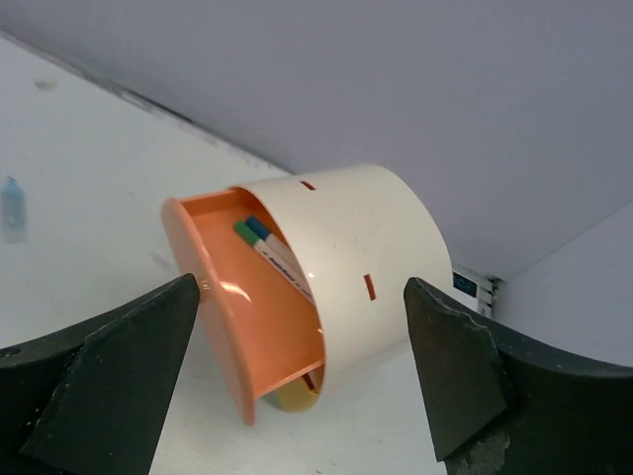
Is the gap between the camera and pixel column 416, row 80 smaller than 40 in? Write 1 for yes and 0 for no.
1
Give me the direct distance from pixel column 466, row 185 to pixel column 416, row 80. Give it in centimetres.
19.1 cm
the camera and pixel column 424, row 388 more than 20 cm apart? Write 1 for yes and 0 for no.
0
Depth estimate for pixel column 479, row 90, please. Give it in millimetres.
513 mm
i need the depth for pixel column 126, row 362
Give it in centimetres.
9.5 cm
